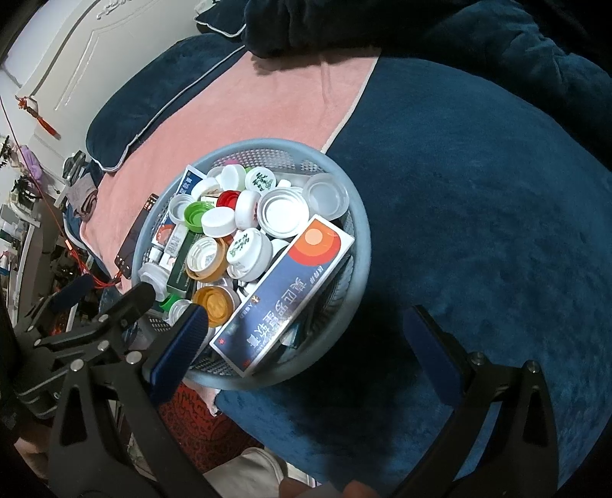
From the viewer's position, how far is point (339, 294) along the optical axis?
6.77 inches

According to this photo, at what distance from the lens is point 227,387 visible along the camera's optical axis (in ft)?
0.51

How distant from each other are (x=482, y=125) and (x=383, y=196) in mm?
204

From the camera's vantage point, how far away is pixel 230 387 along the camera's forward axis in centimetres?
15.4

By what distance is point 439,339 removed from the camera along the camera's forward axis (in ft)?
0.26

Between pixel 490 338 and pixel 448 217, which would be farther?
pixel 448 217

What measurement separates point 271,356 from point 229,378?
0.04 meters

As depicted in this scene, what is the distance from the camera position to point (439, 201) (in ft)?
0.80

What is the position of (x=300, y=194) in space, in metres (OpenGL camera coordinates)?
(-0.004, 0.043, -0.174)

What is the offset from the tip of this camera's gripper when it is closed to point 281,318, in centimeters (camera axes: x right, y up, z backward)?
(-1.7, -0.7, -2.2)

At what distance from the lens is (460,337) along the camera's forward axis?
176 millimetres

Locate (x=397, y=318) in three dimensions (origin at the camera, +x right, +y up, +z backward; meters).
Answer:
(0.083, -0.060, -0.198)

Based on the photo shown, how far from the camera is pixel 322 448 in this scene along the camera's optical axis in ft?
0.55

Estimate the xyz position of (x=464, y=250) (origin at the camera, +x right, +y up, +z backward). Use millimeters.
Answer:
(170, 1, -214)

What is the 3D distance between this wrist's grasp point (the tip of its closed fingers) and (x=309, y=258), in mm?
44

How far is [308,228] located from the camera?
165mm

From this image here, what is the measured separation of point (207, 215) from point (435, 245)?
0.717 feet

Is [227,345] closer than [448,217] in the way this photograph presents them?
Yes

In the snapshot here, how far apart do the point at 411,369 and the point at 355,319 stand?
0.07 metres

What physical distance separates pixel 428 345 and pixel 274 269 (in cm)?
10.9

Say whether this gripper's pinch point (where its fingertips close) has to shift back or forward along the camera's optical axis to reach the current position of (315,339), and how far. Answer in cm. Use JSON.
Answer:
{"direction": "forward", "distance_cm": 3.3}

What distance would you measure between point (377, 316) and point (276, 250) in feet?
0.36

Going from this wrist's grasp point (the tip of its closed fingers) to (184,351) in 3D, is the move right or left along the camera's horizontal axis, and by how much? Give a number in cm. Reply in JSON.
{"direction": "left", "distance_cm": 5.0}

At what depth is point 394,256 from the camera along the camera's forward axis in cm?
22.0
